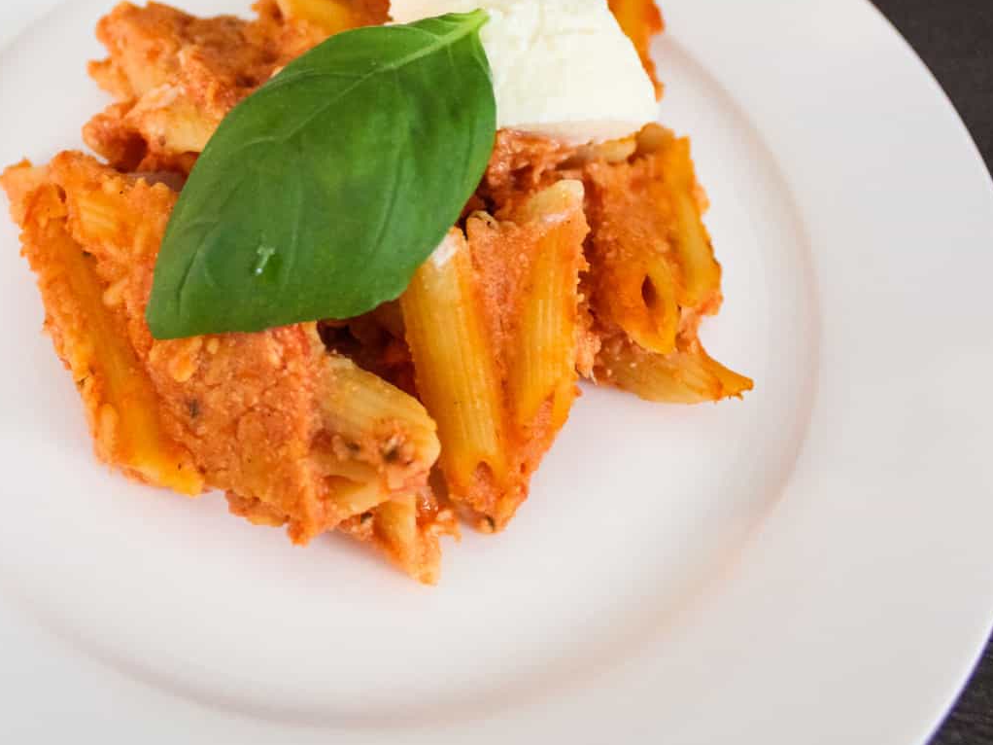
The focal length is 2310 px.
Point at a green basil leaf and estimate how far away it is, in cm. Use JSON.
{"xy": [328, 181], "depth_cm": 36.2}
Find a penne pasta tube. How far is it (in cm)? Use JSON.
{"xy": [455, 362], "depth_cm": 38.4}
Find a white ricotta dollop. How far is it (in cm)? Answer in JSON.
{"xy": [543, 48], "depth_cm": 40.5}
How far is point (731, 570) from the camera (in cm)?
38.3
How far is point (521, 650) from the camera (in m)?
0.37
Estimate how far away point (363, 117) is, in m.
0.37
